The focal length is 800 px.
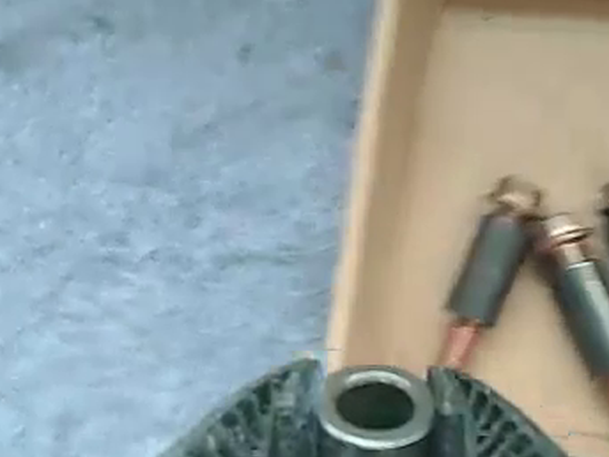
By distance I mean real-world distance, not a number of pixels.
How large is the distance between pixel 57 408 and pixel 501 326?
16.4cm

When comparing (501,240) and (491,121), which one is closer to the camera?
(501,240)

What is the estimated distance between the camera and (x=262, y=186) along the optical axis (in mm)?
294

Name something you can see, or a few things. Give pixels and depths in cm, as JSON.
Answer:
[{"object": "cardboard box", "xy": [385, 114], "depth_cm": 24.8}]

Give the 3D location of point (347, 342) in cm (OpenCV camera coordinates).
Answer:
(1.3, 3.4, 23.7)

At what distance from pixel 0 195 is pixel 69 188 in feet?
0.100

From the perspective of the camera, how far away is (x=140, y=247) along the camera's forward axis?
306 mm

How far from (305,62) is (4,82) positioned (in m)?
0.128

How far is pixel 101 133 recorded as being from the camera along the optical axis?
1.056 feet

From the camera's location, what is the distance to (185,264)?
0.299 m

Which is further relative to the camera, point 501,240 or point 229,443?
point 501,240

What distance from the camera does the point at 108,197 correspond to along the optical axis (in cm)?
31.5

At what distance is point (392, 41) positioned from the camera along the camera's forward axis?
0.249 meters

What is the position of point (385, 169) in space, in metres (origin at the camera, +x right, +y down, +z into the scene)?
(0.025, -0.019, 0.251)

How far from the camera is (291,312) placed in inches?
11.04

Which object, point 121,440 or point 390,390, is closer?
point 390,390

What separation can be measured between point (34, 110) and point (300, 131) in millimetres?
112

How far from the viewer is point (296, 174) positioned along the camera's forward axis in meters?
0.290
